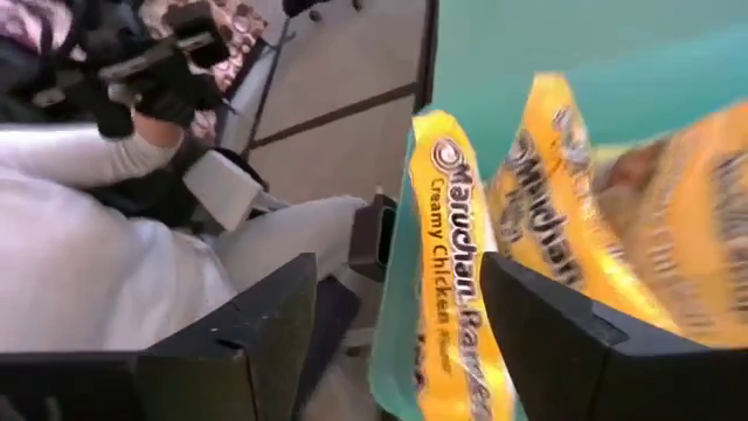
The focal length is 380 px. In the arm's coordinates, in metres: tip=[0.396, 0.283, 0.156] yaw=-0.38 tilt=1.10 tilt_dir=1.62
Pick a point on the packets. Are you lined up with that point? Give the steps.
Packets: pixel (455, 281)
Going straight down, the gripper lands at: (463, 305)
Gap right in the image ~ 0.000 m
Gap up in the image ~ 0.009 m
Image right, in the arm's axes = (cos(yaw), sin(yaw)) = (cos(-0.38), sin(-0.38)) = (0.929, -0.371)
Image up, in the arm's axes = (-sin(yaw), cos(yaw)) = (0.371, 0.929)
Move = gap right * image right + gap up * image up = 0.000 * (0.929, -0.371) + 0.009 * (0.371, 0.929) = (0.003, 0.008) m
Target = tip + move = (0.396, 0.283) + (0.003, 0.008) = (0.399, 0.291) m
Distance to move = sqrt(0.003**2 + 0.008**2) = 0.009 m
Lined up (within 0.02 m)? 0.009 < 0.02, so yes
